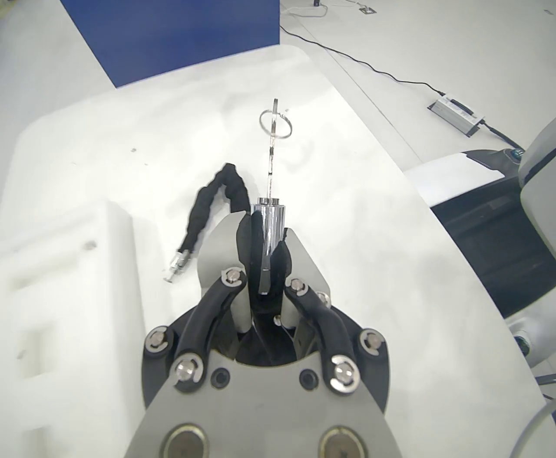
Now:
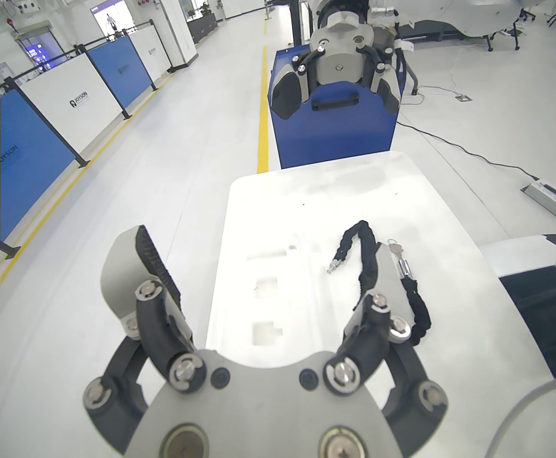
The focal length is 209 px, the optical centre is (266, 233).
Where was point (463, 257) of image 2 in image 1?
[394, 203]
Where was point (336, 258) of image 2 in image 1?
[181, 250]
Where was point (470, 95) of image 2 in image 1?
[374, 8]
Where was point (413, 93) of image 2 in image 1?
[315, 3]
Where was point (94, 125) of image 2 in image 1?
out of view
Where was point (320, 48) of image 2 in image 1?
out of view
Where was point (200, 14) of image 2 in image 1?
out of view
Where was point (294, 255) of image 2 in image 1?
[91, 263]
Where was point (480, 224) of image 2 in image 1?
[391, 150]
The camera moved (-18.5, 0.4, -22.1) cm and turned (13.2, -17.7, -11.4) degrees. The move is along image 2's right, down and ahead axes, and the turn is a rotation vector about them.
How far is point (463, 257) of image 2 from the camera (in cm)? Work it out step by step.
Match in image 1: (394, 203)
Lens distortion: too large to triangulate
Estimated depth ≈ 41.7 cm
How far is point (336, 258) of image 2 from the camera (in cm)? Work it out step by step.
Match in image 1: (181, 250)
Lens distortion: small
Without the rotation = (181, 250) rotated by (-13.2, 17.7, 11.4) degrees = (242, 287)
Shift in x = 242 - 336 = -94 px
Pixels from centre = 242 - 266 = -24 px
Depth = (focal length × move right - pixels from centre × move ahead) / shift = (209 × (-18.5) - (-24) × (-22.1)) / (-94) = (-3866.5 - 530.4) / (-94) = -4396.9 / (-94) = 46.8 cm
